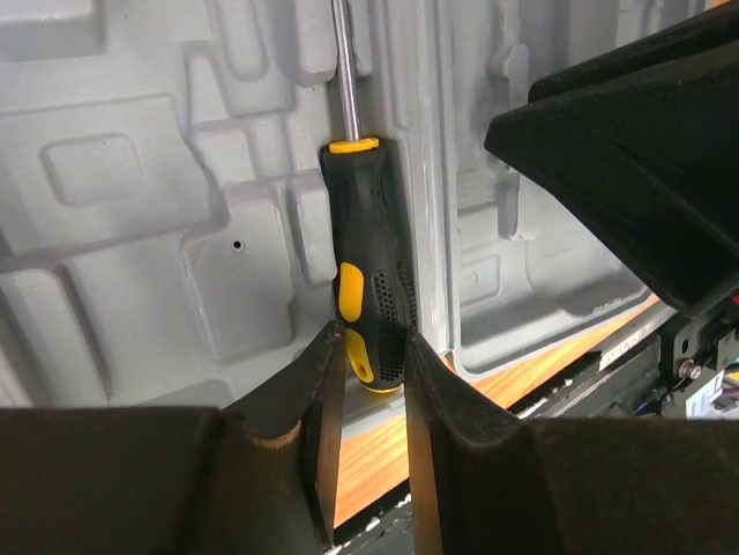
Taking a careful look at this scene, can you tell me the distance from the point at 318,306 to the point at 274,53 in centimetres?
7.3

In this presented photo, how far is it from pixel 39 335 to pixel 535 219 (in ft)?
0.55

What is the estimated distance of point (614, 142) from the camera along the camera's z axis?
0.12m

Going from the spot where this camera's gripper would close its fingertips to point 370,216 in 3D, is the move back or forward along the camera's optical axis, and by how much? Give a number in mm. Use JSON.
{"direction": "back", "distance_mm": 22}

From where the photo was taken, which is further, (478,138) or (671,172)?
(478,138)

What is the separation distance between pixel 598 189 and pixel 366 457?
0.462ft

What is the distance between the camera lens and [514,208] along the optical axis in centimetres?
17.6

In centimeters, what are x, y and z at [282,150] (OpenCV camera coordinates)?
(-2.5, -3.4, 11.8)

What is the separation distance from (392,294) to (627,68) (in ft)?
0.31

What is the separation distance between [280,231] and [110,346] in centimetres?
5.5

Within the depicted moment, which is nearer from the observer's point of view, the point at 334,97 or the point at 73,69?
the point at 73,69

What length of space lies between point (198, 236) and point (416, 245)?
62 mm

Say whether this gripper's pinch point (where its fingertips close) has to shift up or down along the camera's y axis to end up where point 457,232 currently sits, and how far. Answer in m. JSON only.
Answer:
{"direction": "up", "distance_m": 0.034}

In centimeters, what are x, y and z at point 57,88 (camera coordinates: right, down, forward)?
(-7.2, -4.4, 10.1)

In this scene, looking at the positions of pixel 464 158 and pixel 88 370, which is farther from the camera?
pixel 464 158

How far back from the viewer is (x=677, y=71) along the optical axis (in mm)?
101

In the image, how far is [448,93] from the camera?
129 millimetres

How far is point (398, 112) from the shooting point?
0.409 ft

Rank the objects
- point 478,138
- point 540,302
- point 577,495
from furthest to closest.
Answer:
point 540,302 → point 478,138 → point 577,495

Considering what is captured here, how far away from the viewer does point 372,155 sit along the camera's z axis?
12.2 centimetres

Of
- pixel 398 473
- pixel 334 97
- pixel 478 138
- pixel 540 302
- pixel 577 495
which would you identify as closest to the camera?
pixel 577 495

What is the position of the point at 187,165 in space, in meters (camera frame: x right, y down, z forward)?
(-0.049, -0.030, 0.116)

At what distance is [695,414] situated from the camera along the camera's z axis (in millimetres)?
337

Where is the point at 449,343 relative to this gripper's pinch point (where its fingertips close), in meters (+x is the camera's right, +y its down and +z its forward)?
(0.027, 0.004, 0.013)

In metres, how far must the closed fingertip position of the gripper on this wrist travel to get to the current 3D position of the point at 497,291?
0.07

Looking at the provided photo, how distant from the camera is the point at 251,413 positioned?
7.7 centimetres

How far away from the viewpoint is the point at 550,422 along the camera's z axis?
34 millimetres
